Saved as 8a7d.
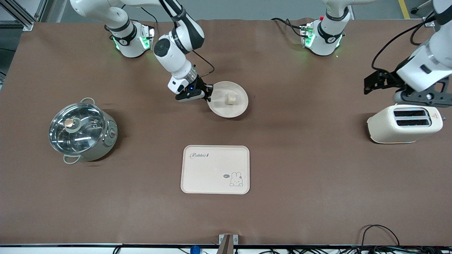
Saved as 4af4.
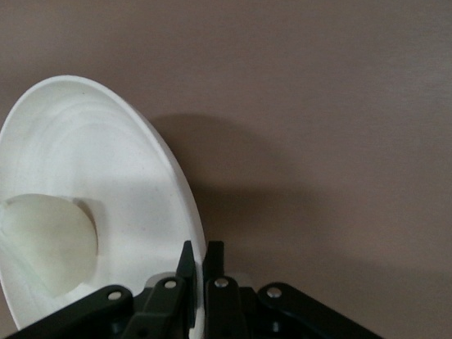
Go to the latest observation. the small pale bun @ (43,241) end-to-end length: 7 centimetres.
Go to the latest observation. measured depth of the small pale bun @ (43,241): 19 centimetres.
